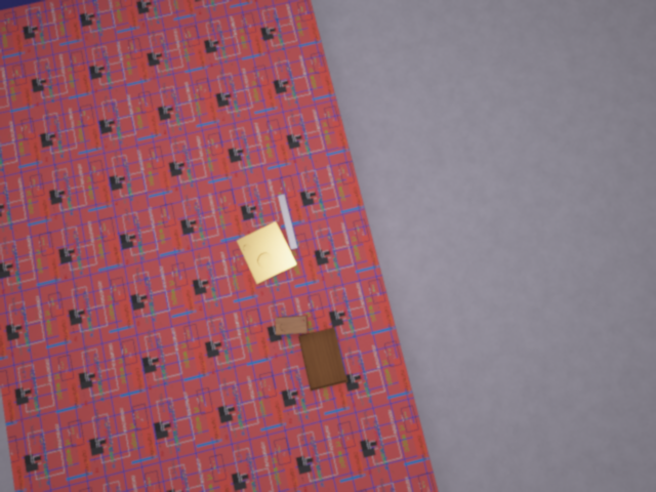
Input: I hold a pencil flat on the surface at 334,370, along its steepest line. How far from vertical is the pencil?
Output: About 90°.
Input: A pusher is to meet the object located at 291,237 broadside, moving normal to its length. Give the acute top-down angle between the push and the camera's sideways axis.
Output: About 14°.
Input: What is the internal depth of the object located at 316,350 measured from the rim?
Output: About 23 millimeters.
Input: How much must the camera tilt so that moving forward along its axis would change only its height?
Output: About 7°.
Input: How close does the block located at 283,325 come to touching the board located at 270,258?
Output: About 103 millimeters.
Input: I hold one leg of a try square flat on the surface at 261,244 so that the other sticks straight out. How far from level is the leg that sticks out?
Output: About 90°.
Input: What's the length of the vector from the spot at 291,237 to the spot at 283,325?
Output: About 234 millimeters.
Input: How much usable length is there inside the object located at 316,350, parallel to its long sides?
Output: About 139 millimeters.
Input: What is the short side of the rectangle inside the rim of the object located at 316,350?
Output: About 96 millimeters.
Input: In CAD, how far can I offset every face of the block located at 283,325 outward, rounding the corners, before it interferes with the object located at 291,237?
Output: About 178 millimeters.
